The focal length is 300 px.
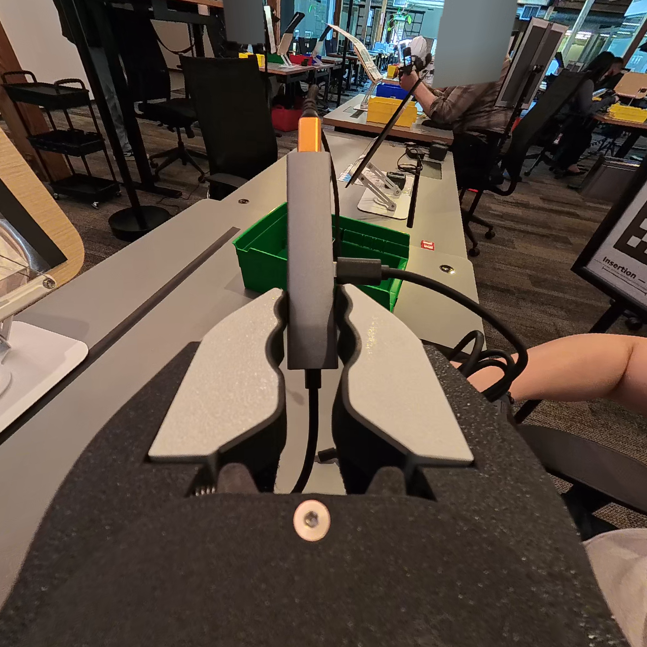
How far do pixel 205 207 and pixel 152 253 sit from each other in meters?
0.250

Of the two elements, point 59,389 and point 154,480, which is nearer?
point 154,480

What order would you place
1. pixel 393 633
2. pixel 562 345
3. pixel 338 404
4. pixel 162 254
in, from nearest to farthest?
pixel 393 633 < pixel 338 404 < pixel 562 345 < pixel 162 254

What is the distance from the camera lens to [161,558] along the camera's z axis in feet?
0.150

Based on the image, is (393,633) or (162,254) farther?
(162,254)

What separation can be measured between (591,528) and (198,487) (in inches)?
26.93

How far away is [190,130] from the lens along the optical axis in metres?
2.503

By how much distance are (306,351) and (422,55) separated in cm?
285.9

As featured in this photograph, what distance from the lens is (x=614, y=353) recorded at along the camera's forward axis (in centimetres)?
42.7

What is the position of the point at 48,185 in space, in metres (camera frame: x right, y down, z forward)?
(-2.214, -1.118, 2.289)

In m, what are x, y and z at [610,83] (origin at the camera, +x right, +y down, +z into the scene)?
(3.694, -3.105, 3.825)

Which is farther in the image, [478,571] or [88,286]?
[88,286]

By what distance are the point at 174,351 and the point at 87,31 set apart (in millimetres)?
2525

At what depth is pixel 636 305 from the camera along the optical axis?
2.137 feet

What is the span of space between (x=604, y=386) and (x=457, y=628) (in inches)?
21.16

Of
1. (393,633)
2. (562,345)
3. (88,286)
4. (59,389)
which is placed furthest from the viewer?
(88,286)

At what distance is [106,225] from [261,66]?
8.602ft

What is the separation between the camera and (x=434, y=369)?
86mm

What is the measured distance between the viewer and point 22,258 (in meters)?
0.319

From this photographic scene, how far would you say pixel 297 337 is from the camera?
0.129 m

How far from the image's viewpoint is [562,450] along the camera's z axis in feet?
1.780

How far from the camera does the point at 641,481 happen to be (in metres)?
0.522

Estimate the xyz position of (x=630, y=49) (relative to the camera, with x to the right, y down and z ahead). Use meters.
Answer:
(4.465, -4.003, 4.305)
